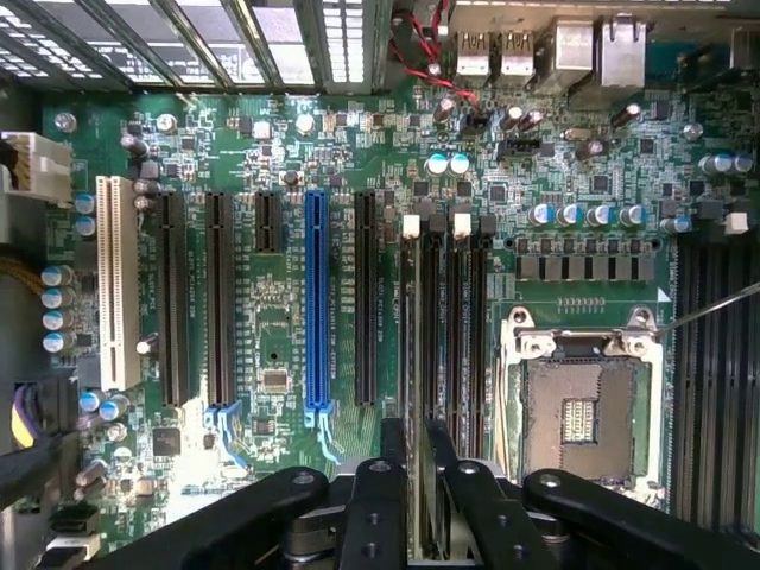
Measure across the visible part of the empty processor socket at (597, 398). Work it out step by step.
Physical size ~ 7.0 cm
Edge pixels: (511, 397), (662, 399)
Size in pixels = sqrt((662 - 511)**2 + (399 - 397)**2) = 151 px
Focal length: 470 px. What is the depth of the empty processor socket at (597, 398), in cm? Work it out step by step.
Distance = focal length * physical size / size in pixels = 470 * 7.0 / 151 = 21.8 cm
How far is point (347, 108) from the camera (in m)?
0.200
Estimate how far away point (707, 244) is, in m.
0.201
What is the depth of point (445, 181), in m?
0.202
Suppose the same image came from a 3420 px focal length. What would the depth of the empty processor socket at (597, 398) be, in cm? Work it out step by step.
Distance = focal length * physical size / size in pixels = 3420 * 7.0 / 151 = 158.5 cm
